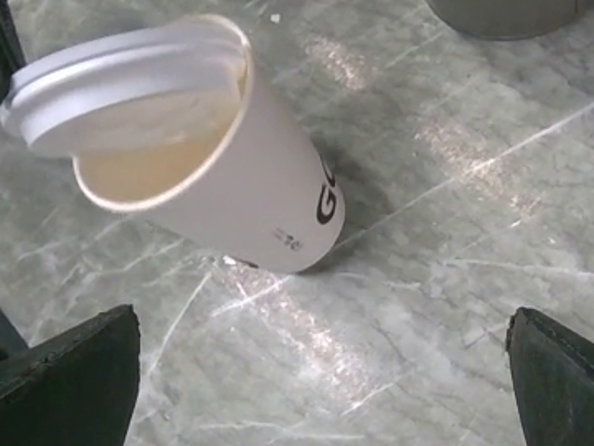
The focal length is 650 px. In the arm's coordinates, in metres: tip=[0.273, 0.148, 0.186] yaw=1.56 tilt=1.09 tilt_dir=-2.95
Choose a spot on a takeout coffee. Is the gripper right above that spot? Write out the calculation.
Takeout coffee: at (261, 189)
Where the gripper would land: (470, 343)
Error right in the image ≈ -0.058 m
Error up in the image ≈ 0.055 m
Image right, in the arm's axes = (cos(yaw), sin(yaw)) = (cos(1.56), sin(1.56)) = (0.011, 1.000)
Image up, in the arm's axes = (-sin(yaw), cos(yaw)) = (-1.000, 0.011)
Move = error right × image right + error up × image up = -0.058 × (0.011, 1.000) + 0.055 × (-1.000, 0.011) = (-0.056, -0.057) m
Target = tip + move = (0.273, 0.148) + (-0.056, -0.057) = (0.217, 0.091) m
Distance to move = √((-0.056)² + (-0.057)²) = 0.080 m
Lined up (within 0.02 m)? 0.080 ≥ 0.02, so no
